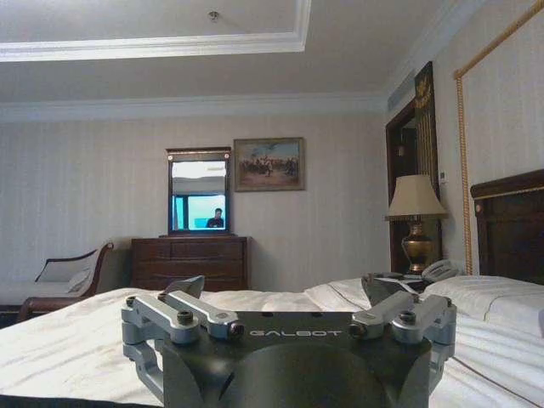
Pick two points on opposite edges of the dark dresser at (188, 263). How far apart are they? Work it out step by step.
Physical span ≈ 114.8 cm
Edge pixels: (131, 264), (247, 262)
Apparent span = √((247 - 131)² + (264 - 262)²) = 116 px
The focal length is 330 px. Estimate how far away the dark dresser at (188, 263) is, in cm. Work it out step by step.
Distance from the camera = focal length · physical span / apparent span = 330 · 114.8 / 116 = 326.6 cm
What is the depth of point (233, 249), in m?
3.25
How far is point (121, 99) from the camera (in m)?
3.83
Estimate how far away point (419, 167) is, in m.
2.83
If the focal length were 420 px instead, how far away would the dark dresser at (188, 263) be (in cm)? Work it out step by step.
Distance from the camera = focal length · physical span / apparent span = 420 · 114.8 / 116 = 415.7 cm
